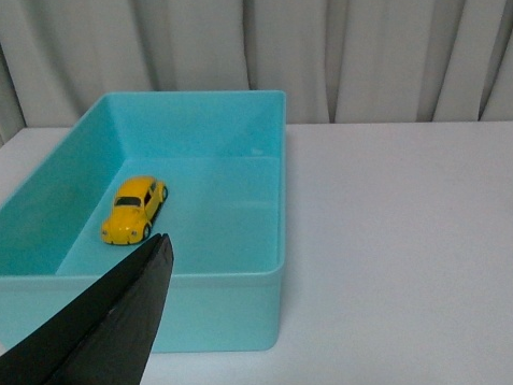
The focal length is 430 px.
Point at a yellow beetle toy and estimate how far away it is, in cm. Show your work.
Location: (133, 209)
Opposite edges: (118, 245), (149, 176)
Apparent size = √((149 - 118)² + (245 - 176)²) = 76 px
True size ≈ 8.0 cm
Distance from the camera = focal length × true size / apparent size = 430 × 8.0 / 76 = 45.3 cm
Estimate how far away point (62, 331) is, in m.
0.069
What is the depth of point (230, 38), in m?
0.590
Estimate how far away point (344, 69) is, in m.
0.630
